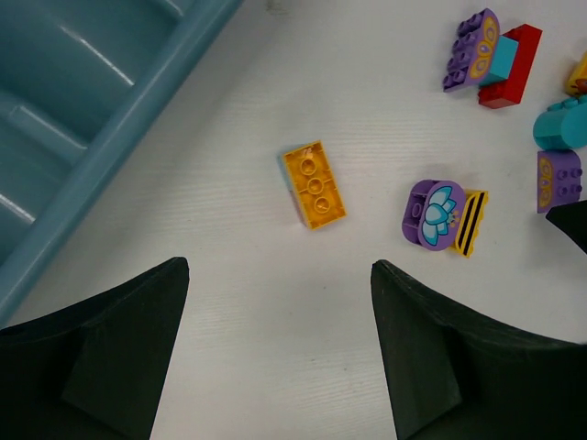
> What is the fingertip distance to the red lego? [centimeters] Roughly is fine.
around 28cm
